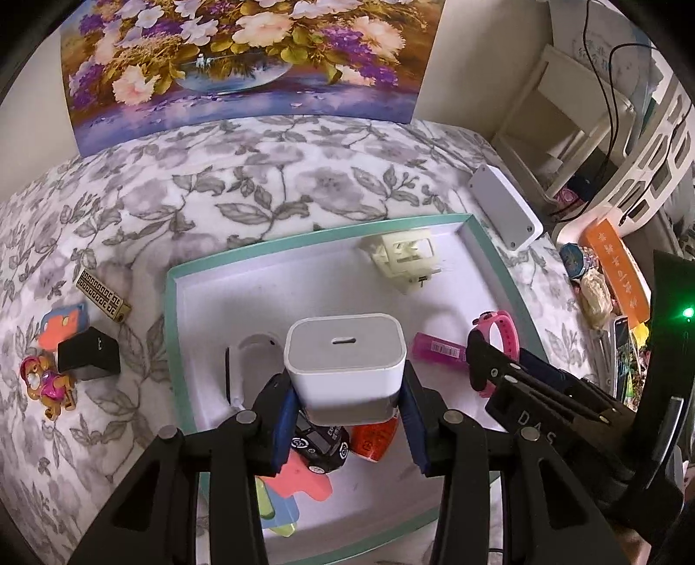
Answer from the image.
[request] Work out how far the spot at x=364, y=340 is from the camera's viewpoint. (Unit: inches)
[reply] 3.7 inches.
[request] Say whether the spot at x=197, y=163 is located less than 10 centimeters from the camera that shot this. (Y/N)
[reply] N.
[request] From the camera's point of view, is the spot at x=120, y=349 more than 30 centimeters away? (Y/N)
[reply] N.
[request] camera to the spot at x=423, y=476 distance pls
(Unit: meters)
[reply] 0.163 meters.
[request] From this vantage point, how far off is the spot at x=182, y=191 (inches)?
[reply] 8.9 inches.
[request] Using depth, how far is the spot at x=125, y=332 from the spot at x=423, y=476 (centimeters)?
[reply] 26.6 centimeters.
